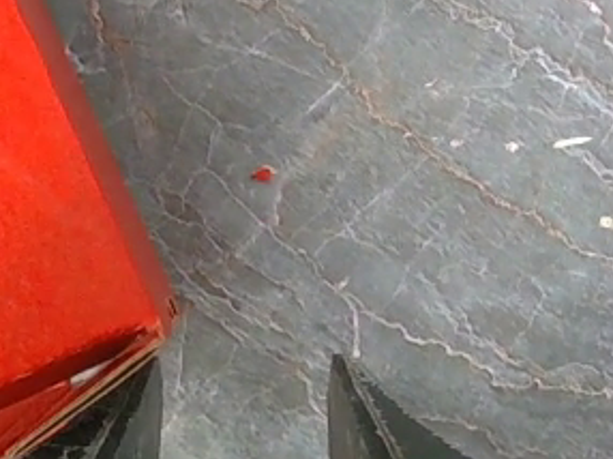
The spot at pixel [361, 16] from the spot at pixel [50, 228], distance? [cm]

Around 11.1 centimeters.

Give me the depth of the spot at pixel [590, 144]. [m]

It's 0.190 meters away.

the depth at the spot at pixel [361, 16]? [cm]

The camera is 19.0 centimeters from the spot at pixel [361, 16].

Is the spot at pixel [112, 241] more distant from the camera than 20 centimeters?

No

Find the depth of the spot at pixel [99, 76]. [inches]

I'd estimate 7.3 inches.

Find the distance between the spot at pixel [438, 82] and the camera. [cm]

About 18.9 centimeters from the camera.

